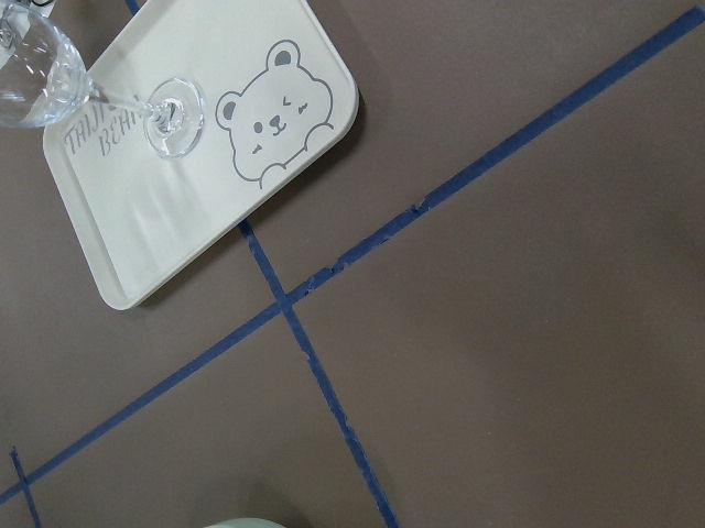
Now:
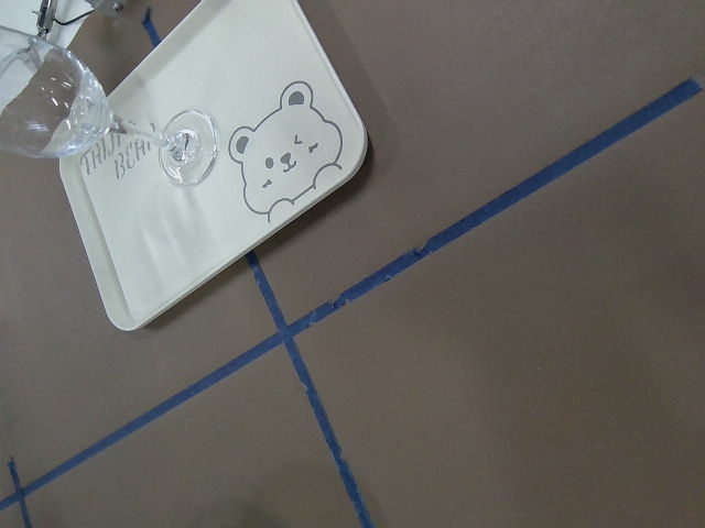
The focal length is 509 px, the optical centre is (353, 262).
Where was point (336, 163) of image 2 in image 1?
[327, 122]
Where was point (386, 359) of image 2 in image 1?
[388, 321]
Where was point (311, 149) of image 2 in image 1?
[300, 109]
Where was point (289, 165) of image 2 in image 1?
[278, 128]
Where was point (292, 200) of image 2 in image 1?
[283, 164]
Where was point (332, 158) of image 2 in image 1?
[322, 118]
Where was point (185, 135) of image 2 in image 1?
[170, 105]
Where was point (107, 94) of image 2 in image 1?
[87, 65]
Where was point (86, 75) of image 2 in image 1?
[62, 40]
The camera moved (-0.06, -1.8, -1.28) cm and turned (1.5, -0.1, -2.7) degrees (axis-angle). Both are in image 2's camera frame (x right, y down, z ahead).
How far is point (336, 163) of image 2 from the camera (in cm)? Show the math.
Same point in image 1: (327, 122)
Lens distortion: small
Corrected for the turn = (327, 122) rotated by (-1.5, 0.1, 2.7) degrees = (334, 135)
Disparity in y = 135 - 163 = -28 px
Pixels from centre = 135 - 262 = -127 px
Depth = (focal length × move down - pixels from centre × move ahead) / disparity = (509 × (-1.8) - (-127) × (-1.28)) / (-28) = (-916.2 - 162.56) / (-28) = -1078.76 / (-28) = 38.5 cm
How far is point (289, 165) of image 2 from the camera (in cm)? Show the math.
Same point in image 1: (278, 128)
Lens distortion: small
Corrected for the turn = (278, 128) rotated by (-1.5, 0.1, 2.7) degrees = (285, 139)
Disparity in y = 139 - 165 = -26 px
Pixels from centre = 139 - 262 = -123 px
Depth = (focal length × move down - pixels from centre × move ahead) / disparity = (509 × (-1.8) - (-123) × (-1.28)) / (-26) = (-916.2 - 157.44) / (-26) = -1073.64 / (-26) = 41.3 cm
